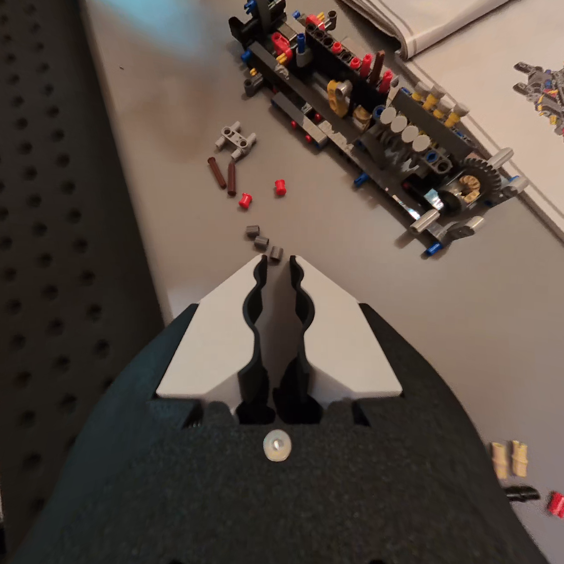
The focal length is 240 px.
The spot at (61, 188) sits 15.4 cm from the camera.
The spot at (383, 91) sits 13.6 cm from the camera.
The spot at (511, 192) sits 13.1 cm from the camera.
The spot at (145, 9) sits 20.9 cm from the camera.
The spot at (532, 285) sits 14.1 cm from the camera.
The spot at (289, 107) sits 17.0 cm from the camera.
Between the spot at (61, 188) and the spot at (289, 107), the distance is 16.3 cm.
